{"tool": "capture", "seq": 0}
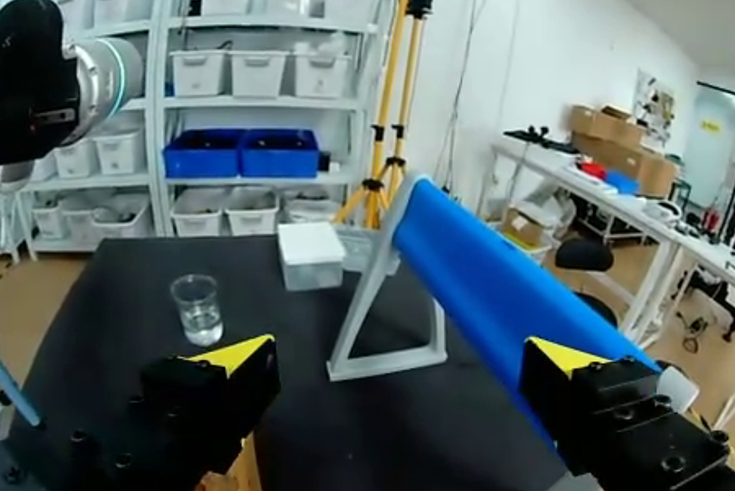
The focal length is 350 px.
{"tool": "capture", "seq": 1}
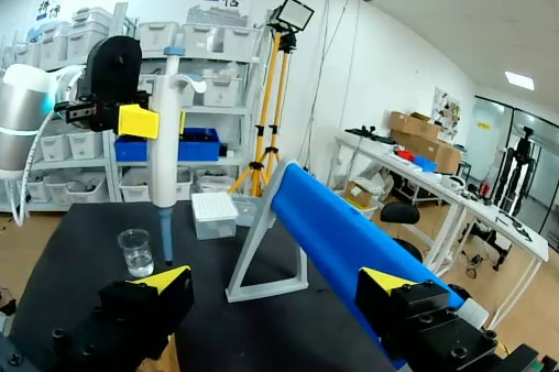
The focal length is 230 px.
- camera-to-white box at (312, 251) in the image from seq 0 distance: 22 inches.
